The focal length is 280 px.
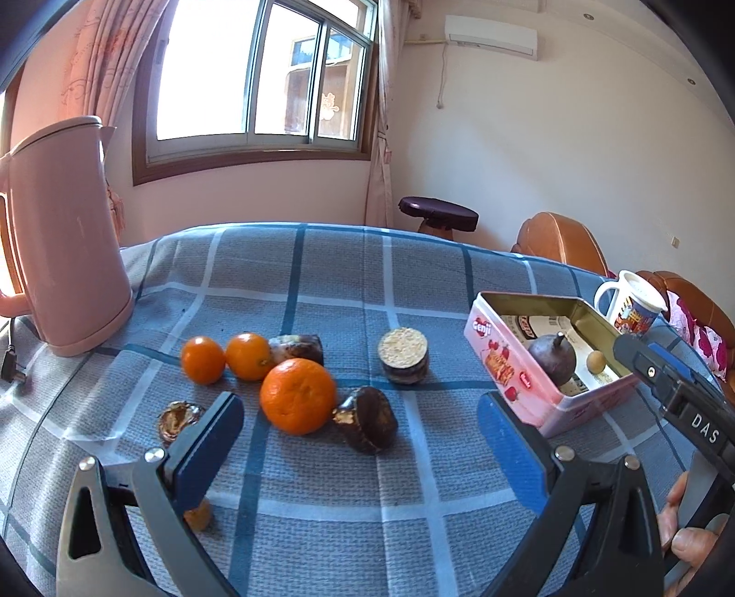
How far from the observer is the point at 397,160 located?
2260mm

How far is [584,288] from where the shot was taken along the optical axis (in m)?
0.350

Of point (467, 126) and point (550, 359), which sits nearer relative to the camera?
point (550, 359)

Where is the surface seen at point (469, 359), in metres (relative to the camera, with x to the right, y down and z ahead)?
(0.105, 0.043, 0.252)

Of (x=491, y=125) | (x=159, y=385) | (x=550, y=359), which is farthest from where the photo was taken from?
(x=491, y=125)

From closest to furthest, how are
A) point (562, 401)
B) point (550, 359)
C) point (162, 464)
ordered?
1. point (162, 464)
2. point (562, 401)
3. point (550, 359)

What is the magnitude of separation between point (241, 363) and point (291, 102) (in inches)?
66.94

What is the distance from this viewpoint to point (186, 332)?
0.751 ft

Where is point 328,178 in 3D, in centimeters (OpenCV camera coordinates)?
(-20.6, -90.9, 172.3)

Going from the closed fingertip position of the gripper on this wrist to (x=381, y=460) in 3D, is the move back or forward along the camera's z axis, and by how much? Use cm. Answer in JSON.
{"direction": "forward", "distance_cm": 2.8}

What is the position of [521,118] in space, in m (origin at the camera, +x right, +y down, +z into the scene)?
(1.338, -1.623, 1.609)

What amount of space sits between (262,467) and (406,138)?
262.6 cm

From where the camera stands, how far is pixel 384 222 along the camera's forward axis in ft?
7.706

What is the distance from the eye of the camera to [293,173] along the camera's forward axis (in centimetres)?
142.0

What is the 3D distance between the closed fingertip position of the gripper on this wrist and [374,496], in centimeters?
7.1

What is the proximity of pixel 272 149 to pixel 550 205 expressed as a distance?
2.163 metres

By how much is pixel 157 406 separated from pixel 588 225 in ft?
9.138

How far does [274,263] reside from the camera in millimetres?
306

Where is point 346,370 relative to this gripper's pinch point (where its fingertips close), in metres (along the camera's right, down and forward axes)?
(-0.010, 0.011, 0.094)

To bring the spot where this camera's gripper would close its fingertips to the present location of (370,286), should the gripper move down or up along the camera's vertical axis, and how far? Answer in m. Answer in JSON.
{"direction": "up", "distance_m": 0.066}

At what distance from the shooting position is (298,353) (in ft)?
0.619

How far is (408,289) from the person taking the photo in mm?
320

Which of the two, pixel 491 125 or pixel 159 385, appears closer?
pixel 159 385

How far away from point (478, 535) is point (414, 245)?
1.006ft

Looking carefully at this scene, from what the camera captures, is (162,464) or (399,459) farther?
(399,459)

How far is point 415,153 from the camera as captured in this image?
216.3 cm

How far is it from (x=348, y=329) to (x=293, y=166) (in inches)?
57.21
